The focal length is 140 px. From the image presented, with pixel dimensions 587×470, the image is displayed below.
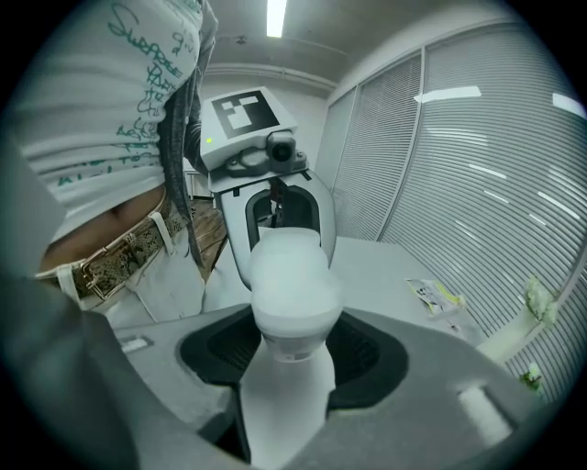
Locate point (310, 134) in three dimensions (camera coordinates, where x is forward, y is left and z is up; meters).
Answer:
(2.559, -0.324, 2.140)

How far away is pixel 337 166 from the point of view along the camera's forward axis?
187.1cm

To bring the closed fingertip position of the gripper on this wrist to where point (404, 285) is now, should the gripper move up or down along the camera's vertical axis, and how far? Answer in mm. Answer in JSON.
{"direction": "down", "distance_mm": 147}

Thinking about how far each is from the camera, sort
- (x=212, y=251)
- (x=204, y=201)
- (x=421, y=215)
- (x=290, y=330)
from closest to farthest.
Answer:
(x=290, y=330) < (x=421, y=215) < (x=212, y=251) < (x=204, y=201)

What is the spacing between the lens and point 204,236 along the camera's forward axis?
5.569 ft

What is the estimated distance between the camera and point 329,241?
0.130m

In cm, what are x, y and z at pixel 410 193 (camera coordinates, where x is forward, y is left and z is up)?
(79.6, -81.8, 29.8)

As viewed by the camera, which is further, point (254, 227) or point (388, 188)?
point (388, 188)

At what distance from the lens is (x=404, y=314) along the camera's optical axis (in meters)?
0.327

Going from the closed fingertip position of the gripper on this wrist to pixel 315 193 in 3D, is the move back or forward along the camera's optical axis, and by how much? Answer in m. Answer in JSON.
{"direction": "forward", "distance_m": 0.029}

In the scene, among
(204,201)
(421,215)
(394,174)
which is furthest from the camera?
(204,201)

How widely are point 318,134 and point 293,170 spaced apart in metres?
3.235

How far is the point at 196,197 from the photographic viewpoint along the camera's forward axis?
2768mm

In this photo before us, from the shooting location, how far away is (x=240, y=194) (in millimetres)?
124

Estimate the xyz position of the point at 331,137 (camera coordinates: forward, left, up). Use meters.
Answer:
(2.104, -0.639, 1.725)

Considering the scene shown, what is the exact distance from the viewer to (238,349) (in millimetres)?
72

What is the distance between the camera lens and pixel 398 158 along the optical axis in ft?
2.863

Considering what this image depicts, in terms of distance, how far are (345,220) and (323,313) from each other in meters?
1.683

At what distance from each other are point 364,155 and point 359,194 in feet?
1.433

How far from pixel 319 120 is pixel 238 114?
3.344 m

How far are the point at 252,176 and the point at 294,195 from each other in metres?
0.047

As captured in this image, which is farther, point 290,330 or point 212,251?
point 212,251

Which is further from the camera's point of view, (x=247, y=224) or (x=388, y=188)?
(x=388, y=188)

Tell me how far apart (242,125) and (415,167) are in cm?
115.5

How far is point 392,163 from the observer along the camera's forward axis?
942mm

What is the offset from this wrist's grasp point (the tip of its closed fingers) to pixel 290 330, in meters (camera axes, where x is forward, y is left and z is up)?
(-0.043, -0.004, 0.003)

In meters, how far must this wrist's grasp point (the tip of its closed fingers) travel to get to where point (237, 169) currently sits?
0.124
